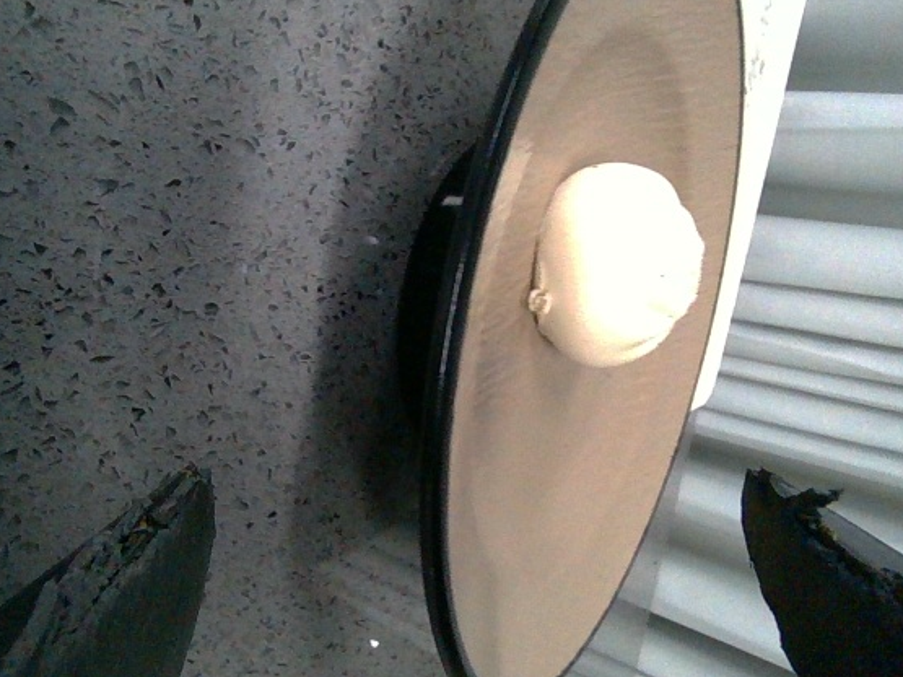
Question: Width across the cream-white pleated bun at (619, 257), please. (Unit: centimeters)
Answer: 4.4 cm

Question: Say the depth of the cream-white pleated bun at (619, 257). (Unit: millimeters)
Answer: 163 mm

